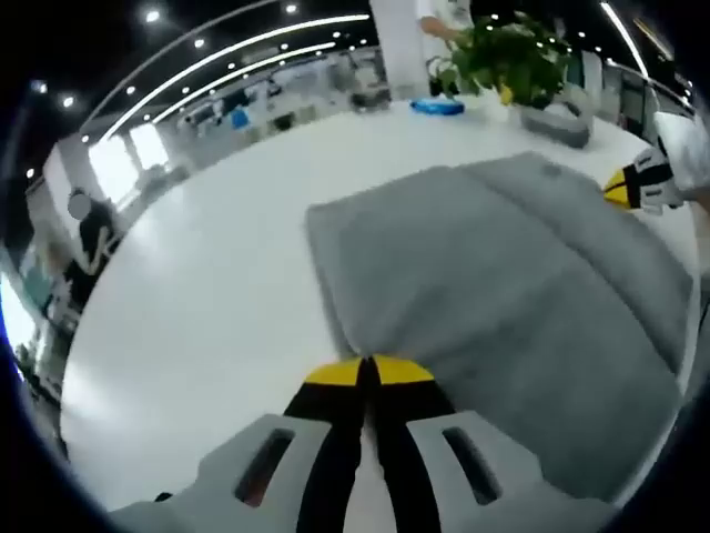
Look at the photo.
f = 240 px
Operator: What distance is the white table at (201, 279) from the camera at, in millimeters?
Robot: 228
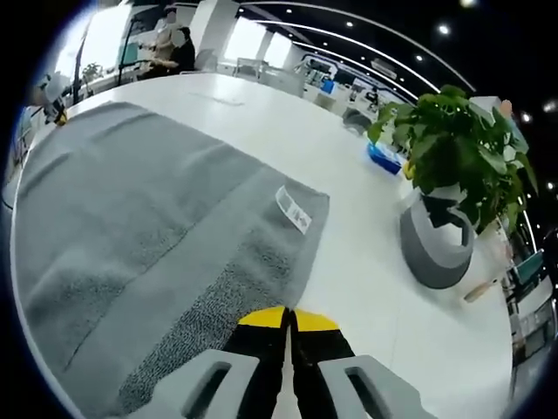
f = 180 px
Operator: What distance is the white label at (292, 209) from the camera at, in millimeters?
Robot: 189
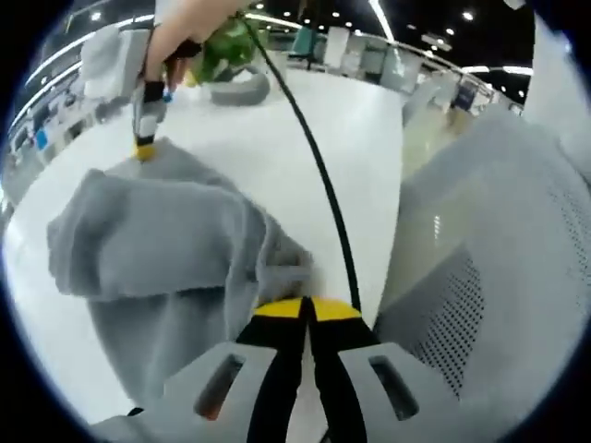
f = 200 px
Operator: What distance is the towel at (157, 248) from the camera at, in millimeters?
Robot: 123
